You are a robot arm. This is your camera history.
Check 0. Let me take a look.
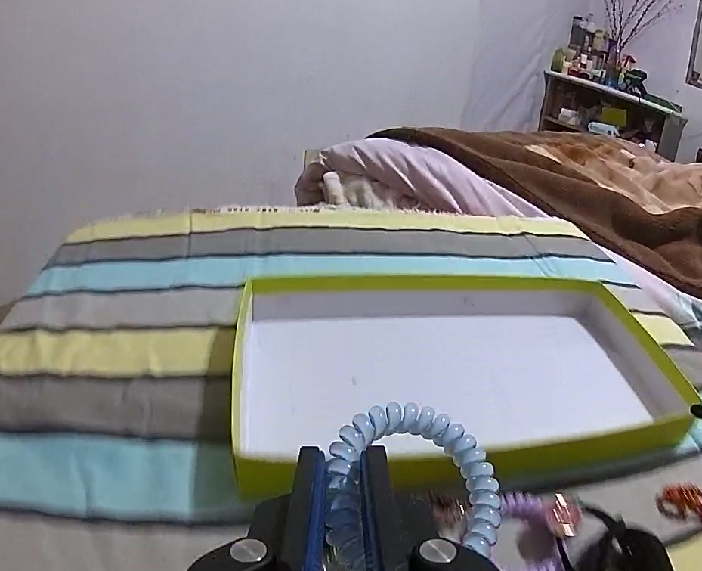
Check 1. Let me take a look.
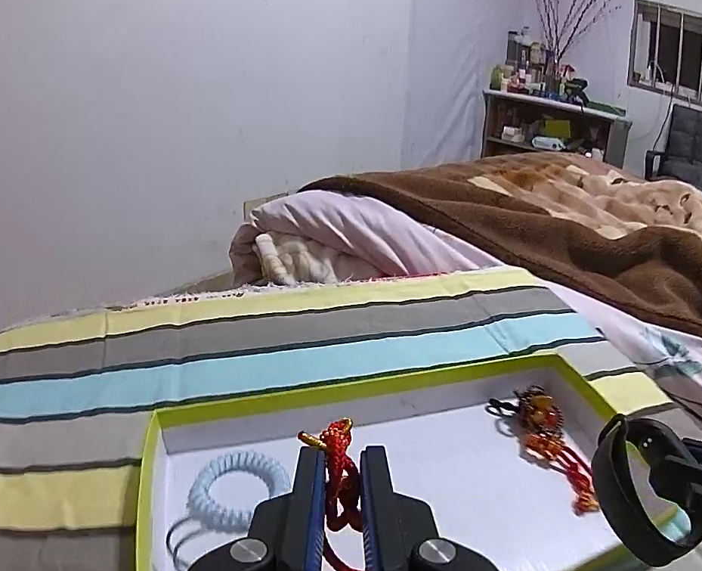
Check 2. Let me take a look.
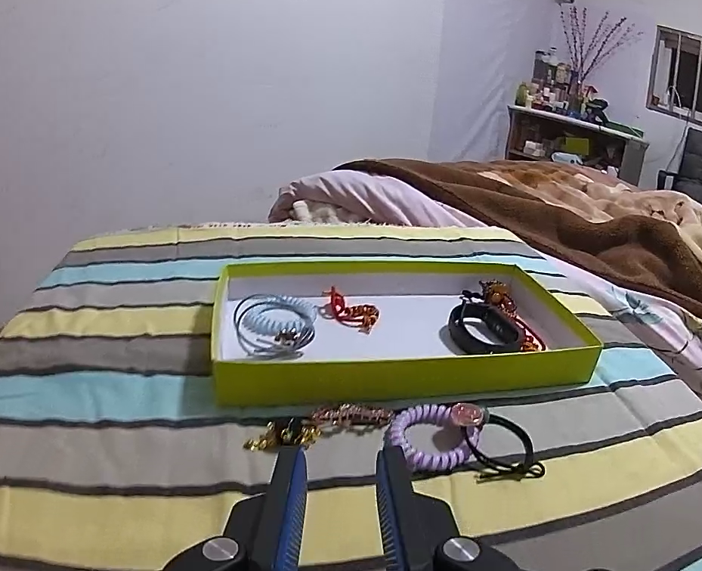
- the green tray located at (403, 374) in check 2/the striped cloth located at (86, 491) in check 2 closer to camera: striped cloth
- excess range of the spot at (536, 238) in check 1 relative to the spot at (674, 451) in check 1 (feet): 1.8
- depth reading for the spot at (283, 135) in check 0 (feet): 4.7
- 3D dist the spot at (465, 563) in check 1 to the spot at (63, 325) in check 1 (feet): 1.4
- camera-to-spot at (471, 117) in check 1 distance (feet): 7.5
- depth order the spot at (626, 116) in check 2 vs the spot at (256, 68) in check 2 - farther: spot at (626, 116) in check 2
